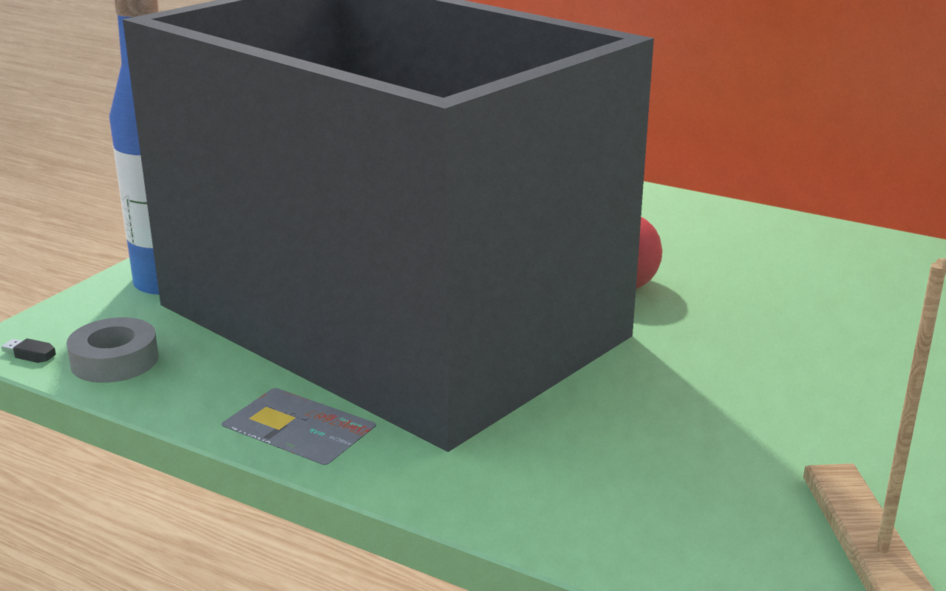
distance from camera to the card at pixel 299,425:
74.6 centimeters.
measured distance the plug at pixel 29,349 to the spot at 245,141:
22.3 centimeters.
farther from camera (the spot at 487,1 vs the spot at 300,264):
The spot at 487,1.
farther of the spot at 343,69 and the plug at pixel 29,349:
The spot at 343,69.
